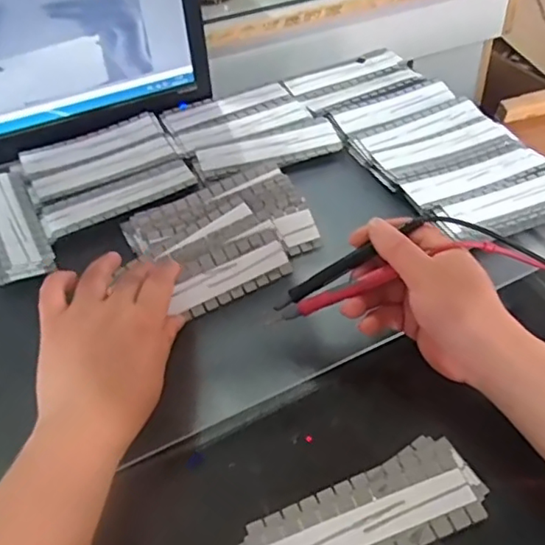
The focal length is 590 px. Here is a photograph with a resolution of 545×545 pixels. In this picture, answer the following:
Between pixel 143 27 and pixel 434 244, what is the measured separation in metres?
0.343

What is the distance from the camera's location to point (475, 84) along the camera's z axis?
941 millimetres

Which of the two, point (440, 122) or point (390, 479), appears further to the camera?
point (440, 122)

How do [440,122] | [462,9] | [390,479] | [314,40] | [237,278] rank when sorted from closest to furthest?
[390,479] < [237,278] < [440,122] < [314,40] < [462,9]

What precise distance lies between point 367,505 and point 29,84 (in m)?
0.452

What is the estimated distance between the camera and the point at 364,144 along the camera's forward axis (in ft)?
1.783

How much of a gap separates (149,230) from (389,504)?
264 mm

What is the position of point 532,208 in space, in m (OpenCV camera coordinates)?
(0.208, -0.051, 0.470)

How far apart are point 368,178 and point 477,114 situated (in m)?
0.134

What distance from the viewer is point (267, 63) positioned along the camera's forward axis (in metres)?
0.794

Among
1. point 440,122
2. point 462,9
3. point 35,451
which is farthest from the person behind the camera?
point 462,9

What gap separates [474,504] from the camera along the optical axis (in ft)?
1.045

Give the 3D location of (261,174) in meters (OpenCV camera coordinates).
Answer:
(-0.010, -0.083, 0.494)

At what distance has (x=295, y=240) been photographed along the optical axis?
0.462m

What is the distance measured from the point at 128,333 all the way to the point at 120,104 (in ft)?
1.025

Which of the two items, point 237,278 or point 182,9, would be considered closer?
point 237,278

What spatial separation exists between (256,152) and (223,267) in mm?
153

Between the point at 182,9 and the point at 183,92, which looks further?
the point at 183,92

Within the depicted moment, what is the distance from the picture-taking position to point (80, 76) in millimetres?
543

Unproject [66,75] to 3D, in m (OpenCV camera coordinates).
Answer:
(-0.189, -0.181, 0.537)

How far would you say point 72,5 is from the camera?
496 mm

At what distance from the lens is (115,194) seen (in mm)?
503

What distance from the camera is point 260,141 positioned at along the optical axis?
1.798ft
